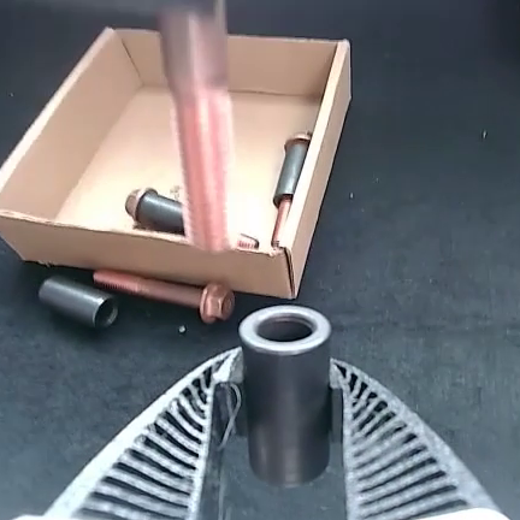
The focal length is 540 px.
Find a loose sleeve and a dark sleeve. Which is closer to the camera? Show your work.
Loose sleeve: pixel (78, 300), depth ≈ 26.0 cm
Dark sleeve: pixel (283, 393), depth ≈ 11.6 cm
Depths: 11.6 < 26.0
Closer to the camera: dark sleeve
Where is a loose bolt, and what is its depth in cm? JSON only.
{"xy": [160, 290], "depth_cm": 26.6}
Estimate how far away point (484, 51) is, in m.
0.367
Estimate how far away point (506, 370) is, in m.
0.239
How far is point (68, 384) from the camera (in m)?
0.252
